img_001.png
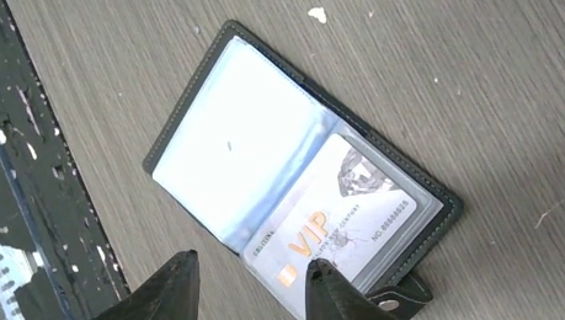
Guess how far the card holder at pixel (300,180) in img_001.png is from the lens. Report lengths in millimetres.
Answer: 270
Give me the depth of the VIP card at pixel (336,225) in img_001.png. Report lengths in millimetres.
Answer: 262
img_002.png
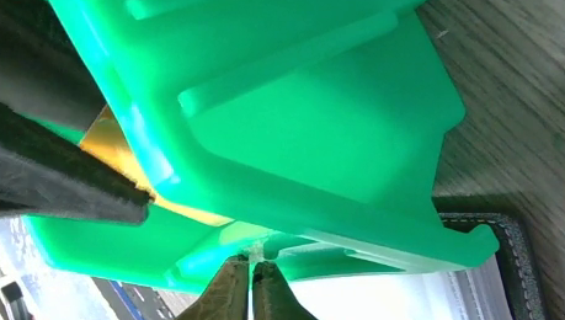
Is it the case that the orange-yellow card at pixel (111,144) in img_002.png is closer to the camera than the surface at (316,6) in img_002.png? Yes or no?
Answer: no
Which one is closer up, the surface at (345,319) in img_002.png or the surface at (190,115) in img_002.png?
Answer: surface at (190,115) in img_002.png
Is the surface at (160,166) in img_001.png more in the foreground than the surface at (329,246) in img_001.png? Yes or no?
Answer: no
